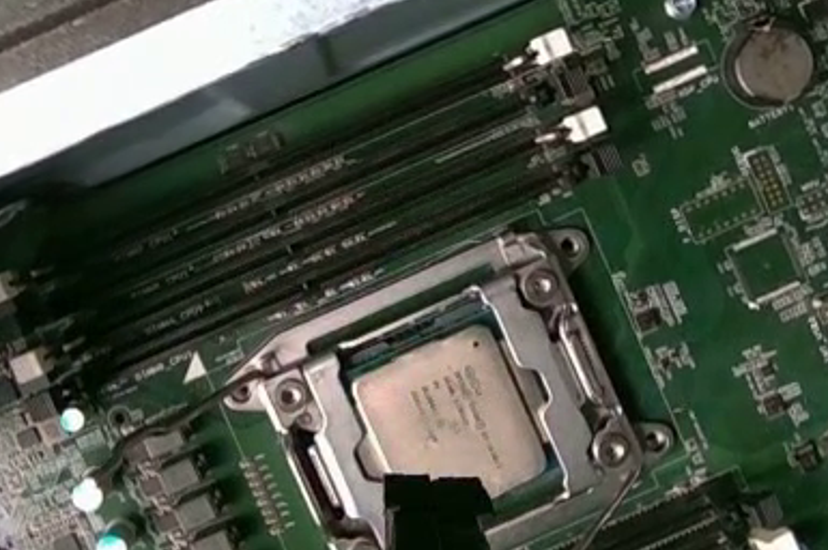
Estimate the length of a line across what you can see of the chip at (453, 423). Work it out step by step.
True size ~ 3.9 cm
Edge pixels: (378, 458), (519, 393)
Size in pixels = sqrt((519 - 378)**2 + (458 - 393)**2) = 155 px
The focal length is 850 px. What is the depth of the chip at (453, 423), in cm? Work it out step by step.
Depth = focal length * true size / size in pixels = 850 * 3.9 / 155 = 21.4 cm
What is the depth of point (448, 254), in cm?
22.1
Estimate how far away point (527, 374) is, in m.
0.216
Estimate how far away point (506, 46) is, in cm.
22.0
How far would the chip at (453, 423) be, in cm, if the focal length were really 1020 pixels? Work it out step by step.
Depth = focal length * true size / size in pixels = 1020 * 3.9 / 155 = 25.7 cm
